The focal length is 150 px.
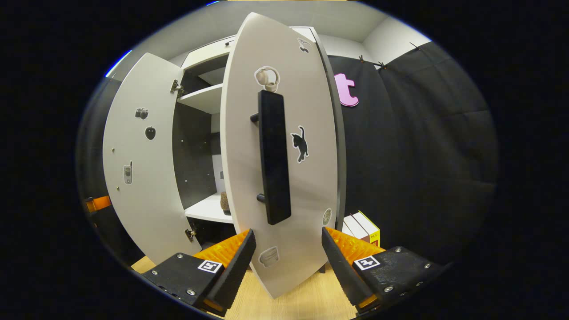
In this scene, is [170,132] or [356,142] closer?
[170,132]

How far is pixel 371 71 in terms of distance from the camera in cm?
73.3

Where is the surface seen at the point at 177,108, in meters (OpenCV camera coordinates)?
(-0.398, -0.233, 0.375)

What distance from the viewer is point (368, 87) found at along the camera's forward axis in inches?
29.47

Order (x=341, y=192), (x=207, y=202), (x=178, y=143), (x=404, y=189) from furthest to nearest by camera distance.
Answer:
(x=404, y=189) → (x=207, y=202) → (x=178, y=143) → (x=341, y=192)

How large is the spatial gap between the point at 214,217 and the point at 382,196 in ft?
3.22

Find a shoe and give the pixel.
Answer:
[224, 201]

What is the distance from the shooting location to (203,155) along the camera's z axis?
57.9 cm

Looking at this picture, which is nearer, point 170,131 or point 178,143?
point 170,131

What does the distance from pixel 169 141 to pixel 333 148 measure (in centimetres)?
49.0

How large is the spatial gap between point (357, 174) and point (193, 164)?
34.77 inches

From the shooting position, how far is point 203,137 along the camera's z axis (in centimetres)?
58.4

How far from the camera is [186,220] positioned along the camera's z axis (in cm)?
37.9

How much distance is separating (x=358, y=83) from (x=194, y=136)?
1.07 m

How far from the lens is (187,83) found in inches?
15.38

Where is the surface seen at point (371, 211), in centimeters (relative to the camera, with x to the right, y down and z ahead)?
(59.6, 37.8, 79.8)

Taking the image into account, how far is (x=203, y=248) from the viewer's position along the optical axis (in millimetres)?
413

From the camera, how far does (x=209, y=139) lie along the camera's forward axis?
25.07 inches
